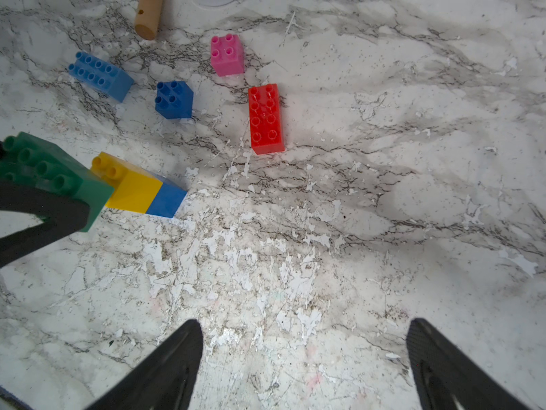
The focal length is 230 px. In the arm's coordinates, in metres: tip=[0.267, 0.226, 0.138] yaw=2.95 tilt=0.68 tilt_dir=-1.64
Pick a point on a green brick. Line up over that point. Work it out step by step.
Green brick: at (34, 164)
Spot straight below the gripper: (312, 289)
Gap right in the image ~ -0.149 m
Gap up in the image ~ 0.074 m
Image right, in the arm's axes = (cos(yaw), sin(yaw)) = (cos(2.95), sin(2.95)) = (-0.982, 0.190)
Image up, in the arm's axes = (-sin(yaw), cos(yaw)) = (-0.190, -0.982)
Move = gap right * image right + gap up * image up = -0.149 * (-0.982, 0.190) + 0.074 * (-0.190, -0.982) = (0.132, -0.101) m
New position = tip + move = (0.267, 0.226) + (0.132, -0.101) = (0.399, 0.125) m
Length of the move = sqrt(0.132**2 + (-0.101)**2) = 0.166 m
Lined up before moving (within 0.02 m)? 0.166 >= 0.02, so no
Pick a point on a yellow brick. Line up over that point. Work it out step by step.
Yellow brick: at (136, 185)
Spot straight below the gripper: (312, 289)
Gap right in the image ~ -0.138 m
Gap up in the image ~ 0.079 m
Image right, in the arm's axes = (cos(yaw), sin(yaw)) = (cos(2.95), sin(2.95)) = (-0.982, 0.190)
Image up, in the arm's axes = (-sin(yaw), cos(yaw)) = (-0.190, -0.982)
Move = gap right * image right + gap up * image up = -0.138 * (-0.982, 0.190) + 0.079 * (-0.190, -0.982) = (0.121, -0.104) m
New position = tip + move = (0.267, 0.226) + (0.121, -0.104) = (0.388, 0.122) m
Length of the move = sqrt(0.121**2 + (-0.104)**2) = 0.160 m
Lined up before moving (within 0.02 m)? 0.160 >= 0.02, so no
